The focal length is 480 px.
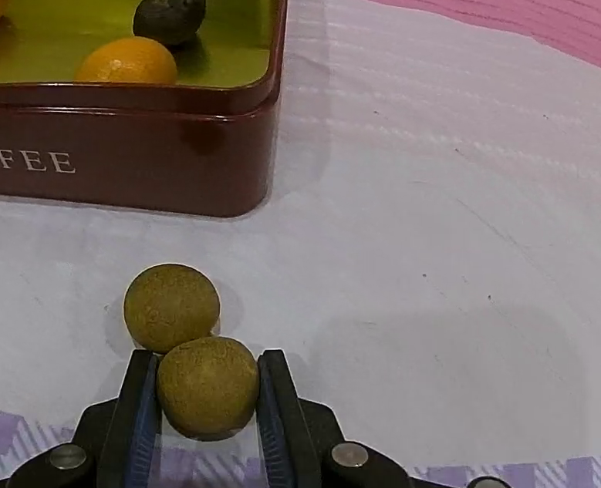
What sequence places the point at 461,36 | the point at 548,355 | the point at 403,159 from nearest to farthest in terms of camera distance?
the point at 548,355 < the point at 403,159 < the point at 461,36

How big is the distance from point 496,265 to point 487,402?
0.051 metres

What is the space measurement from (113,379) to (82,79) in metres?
0.104

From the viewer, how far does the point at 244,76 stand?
0.653 feet

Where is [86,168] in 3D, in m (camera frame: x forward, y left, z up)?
(0.136, 0.066, 0.024)

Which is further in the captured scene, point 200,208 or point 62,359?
point 200,208

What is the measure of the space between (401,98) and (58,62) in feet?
0.529

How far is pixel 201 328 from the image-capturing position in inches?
4.74

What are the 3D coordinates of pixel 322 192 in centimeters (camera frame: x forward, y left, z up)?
(16.8, -0.8, 1.8)

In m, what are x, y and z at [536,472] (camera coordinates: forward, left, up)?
(0.124, -0.077, -0.069)

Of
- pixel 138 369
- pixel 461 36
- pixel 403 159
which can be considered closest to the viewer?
pixel 138 369

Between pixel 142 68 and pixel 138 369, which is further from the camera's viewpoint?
pixel 142 68

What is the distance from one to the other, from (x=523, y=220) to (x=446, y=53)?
109 millimetres

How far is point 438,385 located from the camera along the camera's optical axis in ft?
0.444

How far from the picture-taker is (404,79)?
0.705 feet

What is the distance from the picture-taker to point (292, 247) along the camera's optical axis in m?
0.154

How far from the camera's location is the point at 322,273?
150 mm

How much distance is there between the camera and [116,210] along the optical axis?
0.151 metres

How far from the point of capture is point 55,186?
0.143m

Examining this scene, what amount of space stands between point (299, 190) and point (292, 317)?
0.160 ft

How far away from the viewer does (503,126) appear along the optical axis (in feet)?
0.686

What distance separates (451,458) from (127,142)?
0.429 feet
